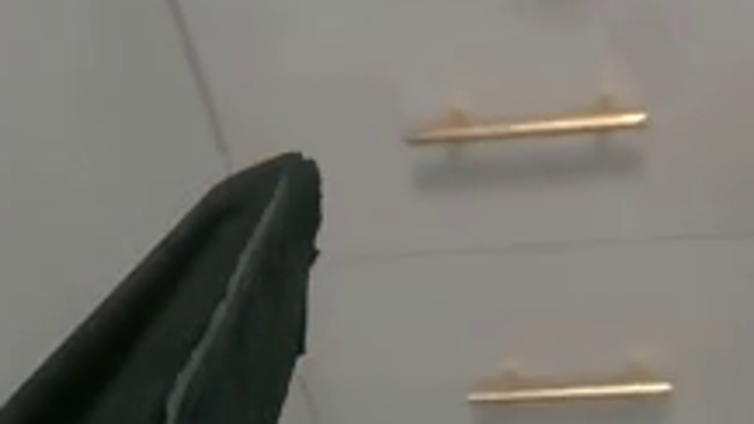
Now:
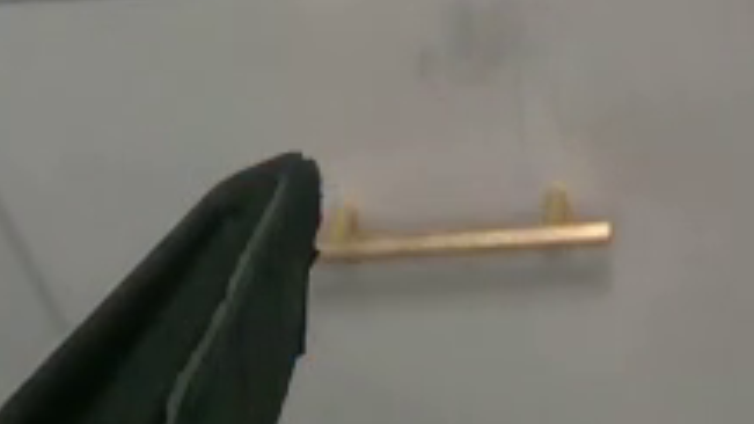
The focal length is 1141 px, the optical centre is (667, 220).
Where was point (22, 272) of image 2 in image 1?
[225, 159]
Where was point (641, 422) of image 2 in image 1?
[662, 294]
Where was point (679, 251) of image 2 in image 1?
[690, 146]
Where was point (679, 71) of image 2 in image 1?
[689, 5]
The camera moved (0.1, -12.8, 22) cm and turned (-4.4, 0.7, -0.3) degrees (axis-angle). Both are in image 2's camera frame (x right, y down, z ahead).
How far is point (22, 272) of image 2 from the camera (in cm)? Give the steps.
In image 1: (225, 159)
Lens distortion: small
With the camera's turn undone = (225, 159) rotated by (4.4, -0.7, 0.3) degrees = (206, 68)
Disparity in y = 68 - 272 = -204 px
Pixels from centre = 68 - 220 = -152 px
Depth = (focal length * move down - pixels from centre * move ahead) / disparity = (1141 * (-12.8) - (-152) * 22) / (-204) = (-14604.8 - (-3344)) / (-204) = -11260.8 / (-204) = 55.2 cm
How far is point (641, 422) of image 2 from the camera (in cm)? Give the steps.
In image 1: (662, 294)
Lens distortion: small
With the camera's turn undone = (662, 294) rotated by (4.4, -0.7, 0.3) degrees = (648, 206)
Disparity in y = 206 - 422 = -216 px
Pixels from centre = 206 - 220 = -14 px
Depth = (focal length * move down - pixels from centre * move ahead) / disparity = (1141 * (-12.8) - (-14) * 22) / (-216) = (-14604.8 - (-308)) / (-216) = -14296.8 / (-216) = 66.2 cm
